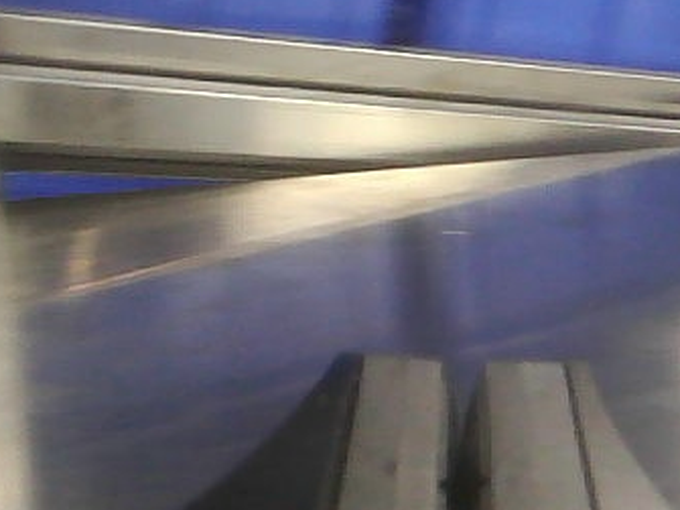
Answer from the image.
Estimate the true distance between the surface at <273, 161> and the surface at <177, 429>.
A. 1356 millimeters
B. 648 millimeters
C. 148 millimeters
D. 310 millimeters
D

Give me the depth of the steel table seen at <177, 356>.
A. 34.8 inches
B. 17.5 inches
B

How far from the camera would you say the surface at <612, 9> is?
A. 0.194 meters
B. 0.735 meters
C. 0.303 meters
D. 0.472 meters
B

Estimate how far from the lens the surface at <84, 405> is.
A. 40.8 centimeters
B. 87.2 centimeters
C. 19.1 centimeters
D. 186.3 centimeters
A

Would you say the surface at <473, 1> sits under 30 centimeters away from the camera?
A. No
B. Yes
A

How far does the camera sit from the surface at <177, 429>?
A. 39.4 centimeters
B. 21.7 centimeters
A

